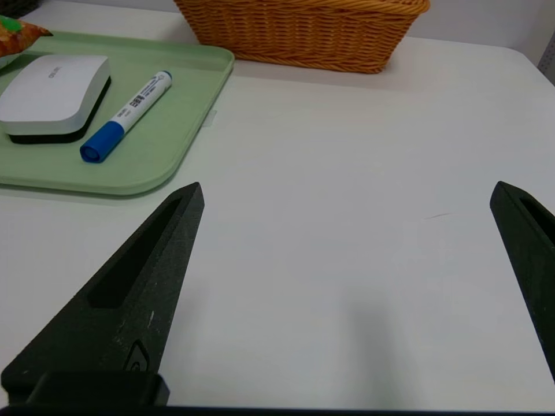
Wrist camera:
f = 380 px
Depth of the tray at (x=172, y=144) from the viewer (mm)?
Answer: 316 mm
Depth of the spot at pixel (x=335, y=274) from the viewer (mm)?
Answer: 223 mm
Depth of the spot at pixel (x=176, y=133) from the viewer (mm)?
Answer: 328 mm
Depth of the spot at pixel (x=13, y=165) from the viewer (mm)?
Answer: 290 mm
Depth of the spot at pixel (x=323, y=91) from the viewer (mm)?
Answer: 401 mm
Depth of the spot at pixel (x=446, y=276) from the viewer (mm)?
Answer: 221 mm
